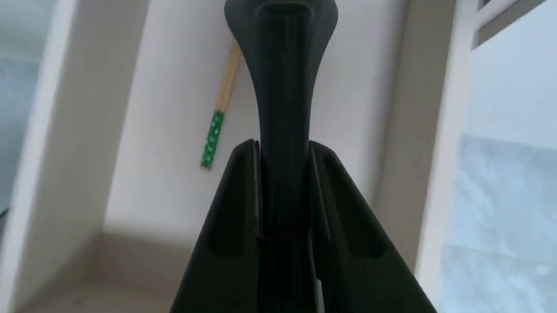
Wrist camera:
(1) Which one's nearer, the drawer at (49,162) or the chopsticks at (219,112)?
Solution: drawer
